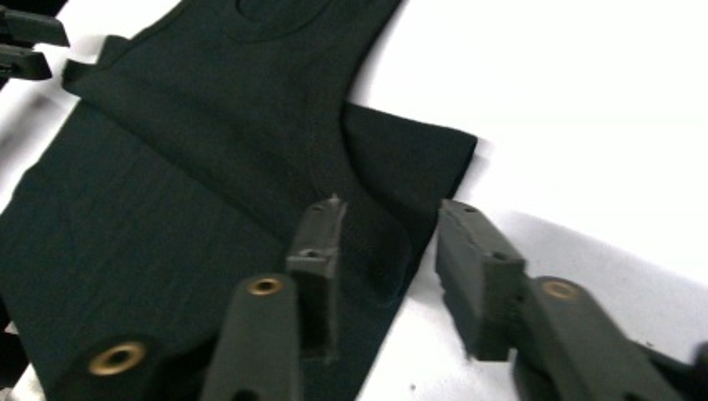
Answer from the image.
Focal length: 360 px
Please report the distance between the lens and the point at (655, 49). 12.1 centimetres.
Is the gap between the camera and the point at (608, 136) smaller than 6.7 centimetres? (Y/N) N.
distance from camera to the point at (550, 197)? 11.9 centimetres.
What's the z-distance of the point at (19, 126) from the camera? 38.7 centimetres.
